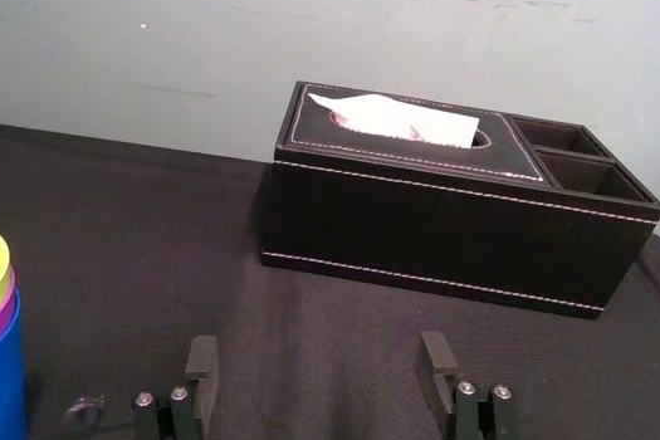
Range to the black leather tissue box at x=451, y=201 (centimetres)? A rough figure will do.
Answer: 31 cm
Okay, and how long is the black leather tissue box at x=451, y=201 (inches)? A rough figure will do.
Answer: 9 in
